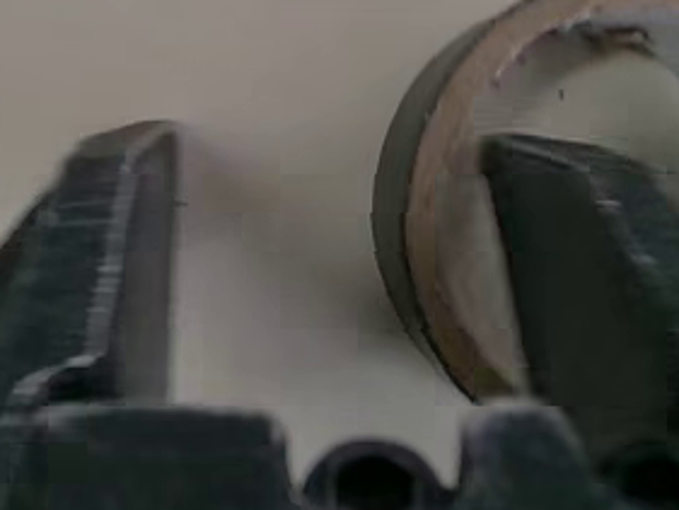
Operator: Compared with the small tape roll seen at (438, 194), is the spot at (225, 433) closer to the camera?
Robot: yes
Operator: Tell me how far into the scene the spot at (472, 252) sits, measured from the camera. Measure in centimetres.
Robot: ~12.3 centimetres
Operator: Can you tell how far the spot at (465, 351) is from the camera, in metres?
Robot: ~0.109 metres
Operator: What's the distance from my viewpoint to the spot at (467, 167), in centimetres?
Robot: ~12.2 centimetres
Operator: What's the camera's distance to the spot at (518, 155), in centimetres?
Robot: ~11.0 centimetres
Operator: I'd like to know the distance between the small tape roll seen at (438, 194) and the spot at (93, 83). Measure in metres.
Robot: ~0.043 metres
